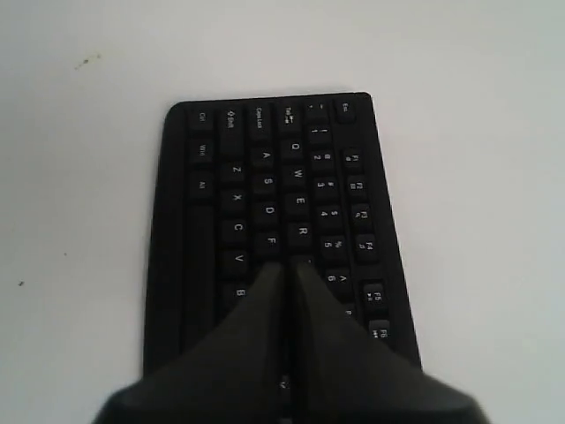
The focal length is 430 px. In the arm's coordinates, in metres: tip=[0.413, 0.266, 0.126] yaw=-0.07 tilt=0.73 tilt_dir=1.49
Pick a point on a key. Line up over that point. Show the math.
Key: pixel (365, 243)
Where the gripper would land: (277, 339)
Offset right in the image ~ 0.050 m
Offset up in the image ~ 0.052 m
Image right, in the arm's axes = (cos(yaw), sin(yaw)) = (cos(-0.07), sin(-0.07)) = (0.998, -0.070)
Image up, in the arm's axes = (-sin(yaw), cos(yaw)) = (0.070, 0.998)
Move = offset right * image right + offset up * image up = 0.050 * (0.998, -0.070) + 0.052 * (0.070, 0.998) = (0.054, 0.048) m
New position = tip + move = (0.413, 0.266) + (0.054, 0.048) = (0.467, 0.314) m
Length of the move = sqrt(0.054**2 + 0.048**2) = 0.072 m
Lined up before moving (within 0.02 m)? 0.072 >= 0.02, so no
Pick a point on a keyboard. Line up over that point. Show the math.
Keyboard: pixel (274, 178)
Where the gripper would land: (277, 339)
Offset right in the image ~ -0.003 m
Offset up in the image ~ 0.092 m
Image right, in the arm's axes = (cos(yaw), sin(yaw)) = (cos(-0.07), sin(-0.07)) = (0.998, -0.070)
Image up, in the arm's axes = (-sin(yaw), cos(yaw)) = (0.070, 0.998)
Move = offset right * image right + offset up * image up = -0.003 * (0.998, -0.070) + 0.092 * (0.070, 0.998) = (0.003, 0.092) m
New position = tip + move = (0.413, 0.266) + (0.003, 0.092) = (0.416, 0.358) m
Length of the move = sqrt(0.003**2 + 0.092**2) = 0.092 m
Lined up before moving (within 0.02 m)? 0.092 >= 0.02, so no
